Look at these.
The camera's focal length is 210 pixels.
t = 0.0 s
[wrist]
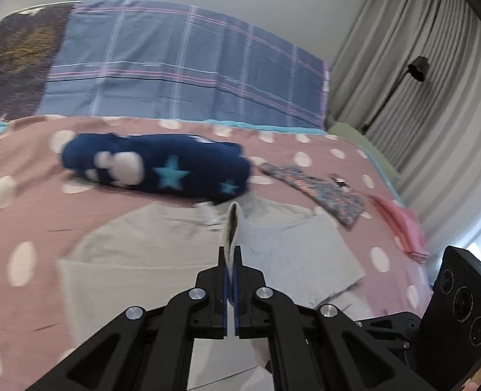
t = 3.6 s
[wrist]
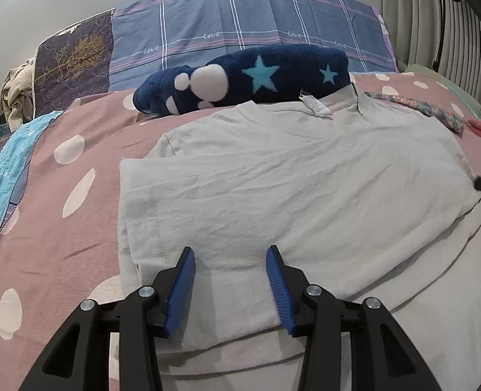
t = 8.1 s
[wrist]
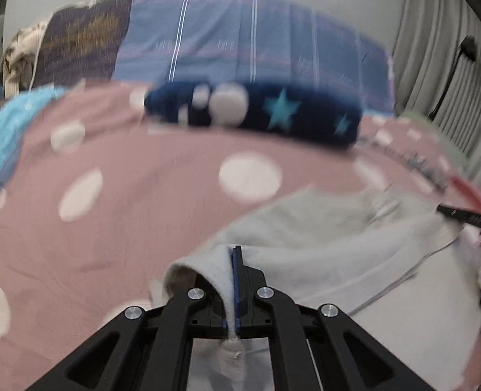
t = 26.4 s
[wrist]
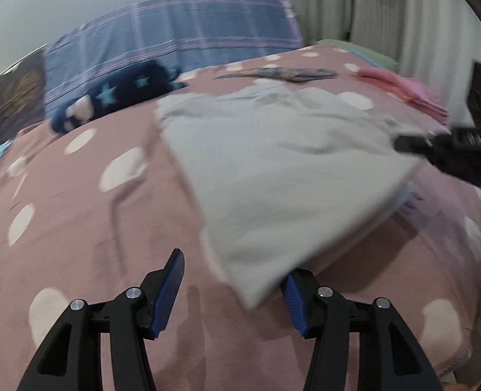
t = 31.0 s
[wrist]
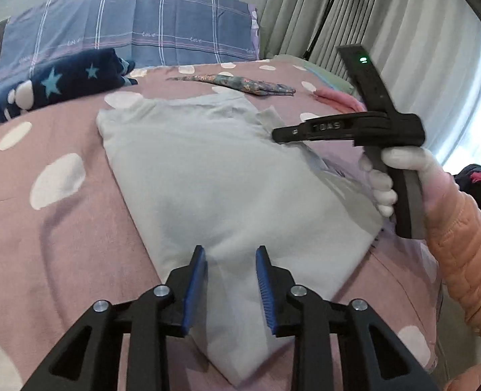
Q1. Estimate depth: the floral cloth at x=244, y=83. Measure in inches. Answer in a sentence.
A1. I'd estimate 14.7 in.

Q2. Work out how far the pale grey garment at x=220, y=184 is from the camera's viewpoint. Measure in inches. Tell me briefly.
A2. Looks like 6.5 in.

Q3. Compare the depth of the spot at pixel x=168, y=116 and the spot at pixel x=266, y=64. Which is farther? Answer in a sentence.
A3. The spot at pixel x=266, y=64 is more distant.

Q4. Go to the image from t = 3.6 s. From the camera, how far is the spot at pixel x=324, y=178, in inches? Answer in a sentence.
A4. Its depth is about 6.1 in.

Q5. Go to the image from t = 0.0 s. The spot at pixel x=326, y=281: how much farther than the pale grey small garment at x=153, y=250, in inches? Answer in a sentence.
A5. Depth difference is 1.9 in.

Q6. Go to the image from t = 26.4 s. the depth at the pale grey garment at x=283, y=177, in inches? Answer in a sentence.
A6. The depth is 5.2 in.

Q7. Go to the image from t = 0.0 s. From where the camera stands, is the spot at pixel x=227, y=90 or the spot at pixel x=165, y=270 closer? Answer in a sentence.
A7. The nearer one is the spot at pixel x=165, y=270.

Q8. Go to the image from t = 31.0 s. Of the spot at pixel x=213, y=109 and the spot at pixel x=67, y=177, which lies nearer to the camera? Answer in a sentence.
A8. That's the spot at pixel x=67, y=177.

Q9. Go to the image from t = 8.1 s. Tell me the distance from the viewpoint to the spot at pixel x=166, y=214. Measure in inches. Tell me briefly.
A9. About 6.7 in from the camera.

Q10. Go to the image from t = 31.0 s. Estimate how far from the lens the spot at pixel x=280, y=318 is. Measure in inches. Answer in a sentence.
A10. It's about 2.6 in away.

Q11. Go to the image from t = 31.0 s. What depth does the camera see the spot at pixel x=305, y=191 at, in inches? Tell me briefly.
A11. Maybe 7.6 in.

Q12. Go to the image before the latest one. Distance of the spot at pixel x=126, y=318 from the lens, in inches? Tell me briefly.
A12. Roughly 2.3 in.

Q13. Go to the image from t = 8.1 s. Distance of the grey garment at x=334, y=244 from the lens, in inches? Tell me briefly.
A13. Estimated at 6.0 in.

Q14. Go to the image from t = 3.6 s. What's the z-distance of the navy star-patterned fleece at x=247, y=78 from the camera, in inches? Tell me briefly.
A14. 10.2 in.

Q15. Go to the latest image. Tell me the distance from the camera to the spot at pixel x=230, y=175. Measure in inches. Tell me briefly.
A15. Maybe 7.0 in.

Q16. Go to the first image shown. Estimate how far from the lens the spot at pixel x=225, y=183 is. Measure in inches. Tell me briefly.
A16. Approximately 12.9 in.

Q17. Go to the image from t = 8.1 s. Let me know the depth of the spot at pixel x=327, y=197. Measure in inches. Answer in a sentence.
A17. It's about 8.1 in away.

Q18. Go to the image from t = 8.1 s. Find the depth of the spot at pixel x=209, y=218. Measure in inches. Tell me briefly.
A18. Maybe 6.8 in.

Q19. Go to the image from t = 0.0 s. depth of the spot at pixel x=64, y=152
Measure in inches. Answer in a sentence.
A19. The camera is 10.7 in from the spot at pixel x=64, y=152.

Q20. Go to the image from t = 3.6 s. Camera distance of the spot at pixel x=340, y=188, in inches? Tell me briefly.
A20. Maybe 5.7 in.

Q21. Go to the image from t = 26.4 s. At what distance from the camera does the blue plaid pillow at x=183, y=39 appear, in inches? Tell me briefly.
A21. Looks like 30.1 in.

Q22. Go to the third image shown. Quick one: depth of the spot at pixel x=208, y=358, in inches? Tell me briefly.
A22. 3.2 in, roughly.

